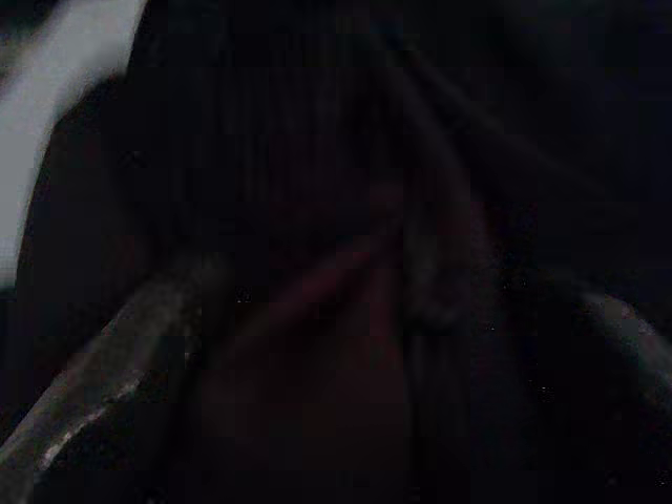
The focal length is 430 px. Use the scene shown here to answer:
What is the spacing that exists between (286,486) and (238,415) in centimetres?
1.4

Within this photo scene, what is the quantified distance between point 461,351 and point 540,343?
1.6cm

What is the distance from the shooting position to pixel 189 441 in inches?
2.84

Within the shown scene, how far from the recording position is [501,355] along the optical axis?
0.084 metres

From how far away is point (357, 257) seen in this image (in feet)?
0.315

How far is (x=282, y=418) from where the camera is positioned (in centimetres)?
7.8

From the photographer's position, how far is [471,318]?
0.085 m

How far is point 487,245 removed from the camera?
0.091m

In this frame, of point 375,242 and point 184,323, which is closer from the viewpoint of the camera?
point 184,323

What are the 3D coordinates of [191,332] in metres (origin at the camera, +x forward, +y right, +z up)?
(0.077, -0.027, -0.015)

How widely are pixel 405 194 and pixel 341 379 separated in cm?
4.6

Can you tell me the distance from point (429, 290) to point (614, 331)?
3.3 centimetres

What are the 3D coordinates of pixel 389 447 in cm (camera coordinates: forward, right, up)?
(7.8, 0.9, -3.6)

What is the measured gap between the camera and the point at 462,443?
0.076 metres

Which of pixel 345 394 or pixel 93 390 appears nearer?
pixel 93 390

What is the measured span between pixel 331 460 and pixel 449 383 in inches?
1.01

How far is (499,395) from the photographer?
0.080 metres

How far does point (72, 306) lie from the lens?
0.087 metres

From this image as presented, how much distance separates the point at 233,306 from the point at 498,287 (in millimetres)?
54

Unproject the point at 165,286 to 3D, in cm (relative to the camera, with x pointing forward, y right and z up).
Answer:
(7.5, -3.1, -0.6)

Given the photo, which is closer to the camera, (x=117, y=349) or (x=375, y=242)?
(x=117, y=349)
